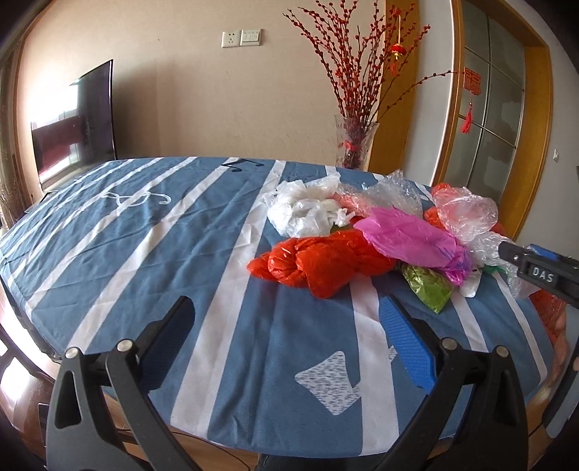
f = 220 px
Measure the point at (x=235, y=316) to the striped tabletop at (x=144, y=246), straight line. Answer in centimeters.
16.0
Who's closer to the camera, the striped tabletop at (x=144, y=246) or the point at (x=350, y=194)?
striped tabletop at (x=144, y=246)
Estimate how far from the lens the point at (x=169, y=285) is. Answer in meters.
0.198
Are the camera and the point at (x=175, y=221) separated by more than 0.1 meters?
yes
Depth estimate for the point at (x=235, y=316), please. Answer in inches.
7.0
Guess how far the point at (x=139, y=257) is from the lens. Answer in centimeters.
22.3
